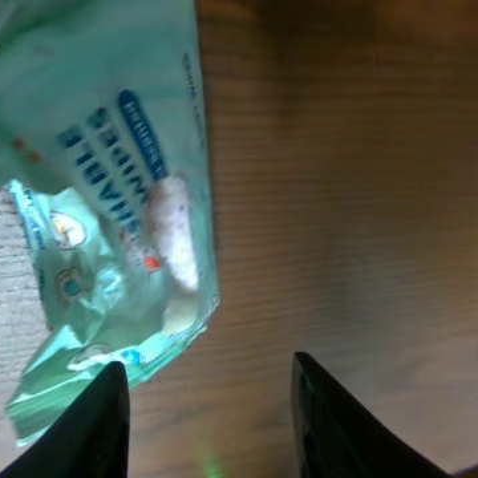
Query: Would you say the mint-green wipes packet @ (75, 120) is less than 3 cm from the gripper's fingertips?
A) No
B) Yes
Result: A) No
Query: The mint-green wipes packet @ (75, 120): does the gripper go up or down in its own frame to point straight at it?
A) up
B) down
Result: A) up
